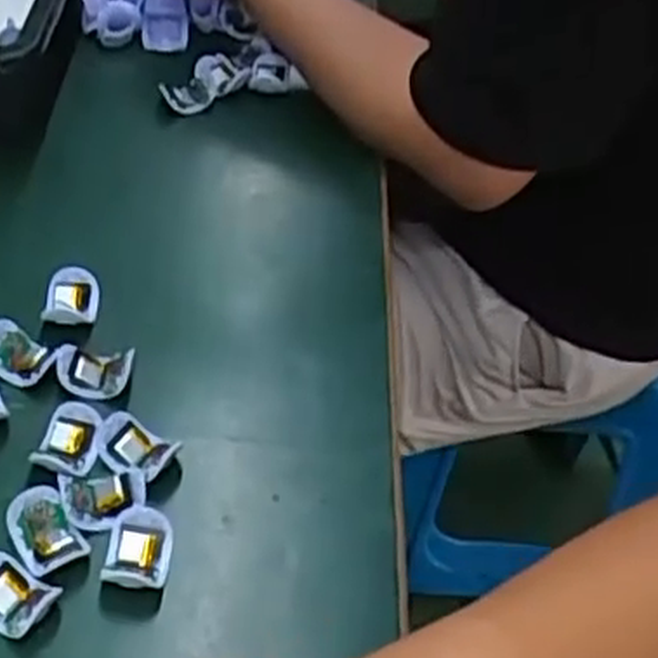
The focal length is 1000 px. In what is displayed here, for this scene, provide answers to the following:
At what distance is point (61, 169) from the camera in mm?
696

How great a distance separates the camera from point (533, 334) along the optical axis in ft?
2.851

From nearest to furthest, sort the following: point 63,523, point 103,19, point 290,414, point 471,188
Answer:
point 63,523
point 290,414
point 471,188
point 103,19

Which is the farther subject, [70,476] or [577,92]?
[577,92]

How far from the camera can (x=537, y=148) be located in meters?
0.862

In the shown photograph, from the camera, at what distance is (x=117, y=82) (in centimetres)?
75.4

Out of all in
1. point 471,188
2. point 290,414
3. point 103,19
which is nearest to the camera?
point 290,414

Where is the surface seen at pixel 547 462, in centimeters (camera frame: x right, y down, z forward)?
(32.5, 20.3, 155.6)

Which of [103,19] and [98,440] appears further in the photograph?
[103,19]

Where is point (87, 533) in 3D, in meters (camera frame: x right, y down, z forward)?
(-0.120, 0.102, 0.482)

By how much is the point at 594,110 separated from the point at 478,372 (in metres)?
0.238

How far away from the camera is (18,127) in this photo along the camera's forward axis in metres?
0.671

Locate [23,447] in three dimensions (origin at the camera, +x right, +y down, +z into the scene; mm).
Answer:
(-165, 64, 522)

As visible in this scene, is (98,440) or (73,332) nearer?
(98,440)

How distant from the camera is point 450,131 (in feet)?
2.638

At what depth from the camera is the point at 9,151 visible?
678 mm

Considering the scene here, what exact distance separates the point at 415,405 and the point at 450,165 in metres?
0.278

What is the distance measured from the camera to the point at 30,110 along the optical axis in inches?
26.56

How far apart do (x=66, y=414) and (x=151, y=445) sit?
0.163ft

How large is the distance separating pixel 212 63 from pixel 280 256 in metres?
0.211

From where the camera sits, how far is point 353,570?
48.3 centimetres

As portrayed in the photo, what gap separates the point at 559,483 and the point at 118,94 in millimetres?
1063

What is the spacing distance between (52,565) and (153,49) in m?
0.509
